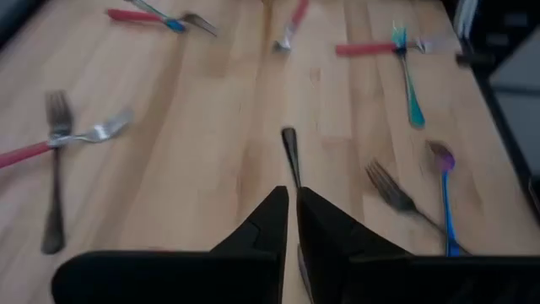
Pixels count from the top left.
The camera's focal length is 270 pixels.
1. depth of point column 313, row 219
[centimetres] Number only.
8.1
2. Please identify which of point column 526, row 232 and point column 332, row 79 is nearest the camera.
point column 526, row 232
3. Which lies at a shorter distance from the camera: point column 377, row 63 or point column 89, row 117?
point column 89, row 117
